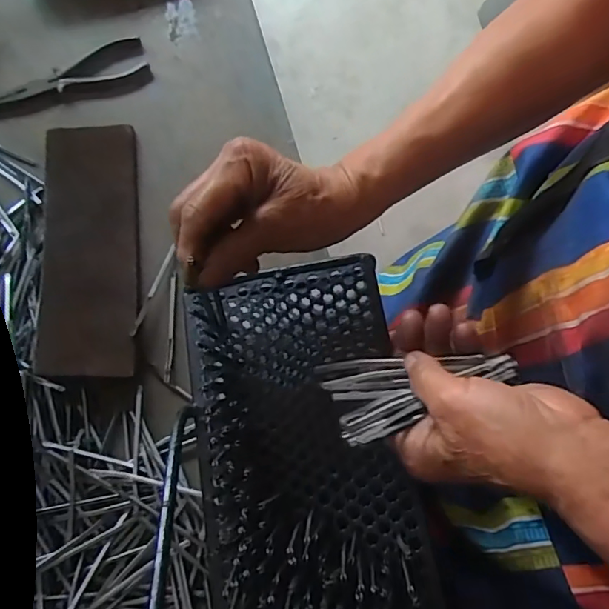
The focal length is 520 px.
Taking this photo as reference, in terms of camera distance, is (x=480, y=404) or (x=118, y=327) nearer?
(x=480, y=404)

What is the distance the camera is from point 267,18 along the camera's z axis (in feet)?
3.78

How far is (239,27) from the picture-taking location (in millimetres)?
545

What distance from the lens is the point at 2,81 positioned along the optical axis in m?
0.55

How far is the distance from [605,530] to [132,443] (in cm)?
35.4

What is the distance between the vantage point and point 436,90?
0.32 metres

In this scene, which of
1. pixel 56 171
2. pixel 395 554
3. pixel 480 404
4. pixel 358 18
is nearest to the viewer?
pixel 480 404

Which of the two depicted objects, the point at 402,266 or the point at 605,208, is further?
the point at 402,266

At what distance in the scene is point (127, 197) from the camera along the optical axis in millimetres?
507

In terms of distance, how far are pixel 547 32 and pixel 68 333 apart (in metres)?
0.42

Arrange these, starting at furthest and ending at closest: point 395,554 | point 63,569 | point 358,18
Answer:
point 358,18, point 63,569, point 395,554

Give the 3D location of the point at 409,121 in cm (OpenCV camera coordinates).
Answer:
(6.5, -11.4, 32.2)

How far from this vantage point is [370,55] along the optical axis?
1126 mm

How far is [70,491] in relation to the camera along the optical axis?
16.77 inches

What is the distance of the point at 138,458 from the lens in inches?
17.26

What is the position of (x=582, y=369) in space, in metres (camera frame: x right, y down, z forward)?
(0.158, 0.037, 0.294)

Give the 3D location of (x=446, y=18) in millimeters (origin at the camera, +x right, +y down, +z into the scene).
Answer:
(308, -621, 1123)

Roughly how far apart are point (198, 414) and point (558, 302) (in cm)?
24.8

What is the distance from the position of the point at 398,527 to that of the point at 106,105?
0.48 meters

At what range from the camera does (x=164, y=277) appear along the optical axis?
0.48m

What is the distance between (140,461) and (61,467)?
0.06 metres

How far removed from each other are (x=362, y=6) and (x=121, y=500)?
114.4 cm

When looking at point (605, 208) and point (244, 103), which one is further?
point (244, 103)
